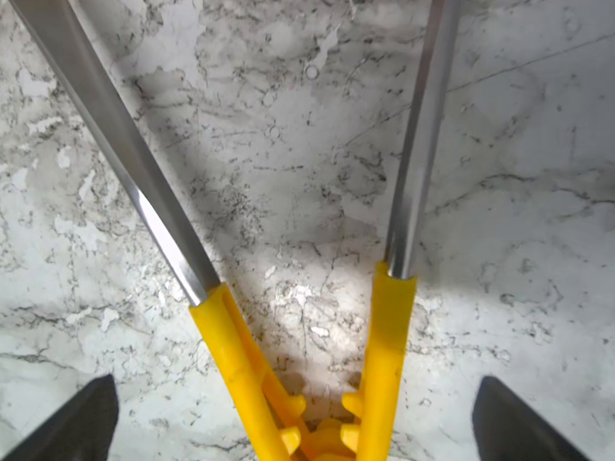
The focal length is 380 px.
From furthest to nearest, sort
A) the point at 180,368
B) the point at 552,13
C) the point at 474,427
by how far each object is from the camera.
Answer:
the point at 180,368 > the point at 552,13 > the point at 474,427

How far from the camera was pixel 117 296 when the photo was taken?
17.7cm

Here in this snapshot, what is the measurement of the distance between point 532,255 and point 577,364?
1.73 inches

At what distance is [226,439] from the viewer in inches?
7.26

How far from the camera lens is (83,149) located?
163mm

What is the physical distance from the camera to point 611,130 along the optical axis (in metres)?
0.135

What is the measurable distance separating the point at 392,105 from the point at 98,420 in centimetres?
12.9

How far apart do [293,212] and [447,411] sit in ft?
0.328

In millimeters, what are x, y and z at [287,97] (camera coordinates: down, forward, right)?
(-50, 147, -8)

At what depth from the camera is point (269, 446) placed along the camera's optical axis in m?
0.146

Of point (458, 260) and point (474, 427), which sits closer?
point (474, 427)

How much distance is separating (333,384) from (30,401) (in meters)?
0.155

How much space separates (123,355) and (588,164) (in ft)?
0.686

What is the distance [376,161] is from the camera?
0.485 feet

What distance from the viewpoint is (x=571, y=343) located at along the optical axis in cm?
15.4

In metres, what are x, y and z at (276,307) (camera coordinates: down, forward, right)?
(0.030, 0.167, -0.014)

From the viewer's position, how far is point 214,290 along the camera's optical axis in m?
0.143

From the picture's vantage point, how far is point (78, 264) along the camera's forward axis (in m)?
0.176

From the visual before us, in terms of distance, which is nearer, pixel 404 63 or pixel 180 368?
pixel 404 63

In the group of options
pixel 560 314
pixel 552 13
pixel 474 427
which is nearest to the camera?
pixel 474 427

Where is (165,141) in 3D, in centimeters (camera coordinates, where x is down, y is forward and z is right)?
(-3.6, 15.7, -6.1)

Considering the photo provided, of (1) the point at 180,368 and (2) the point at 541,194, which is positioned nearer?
(2) the point at 541,194

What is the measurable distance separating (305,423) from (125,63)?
166 millimetres
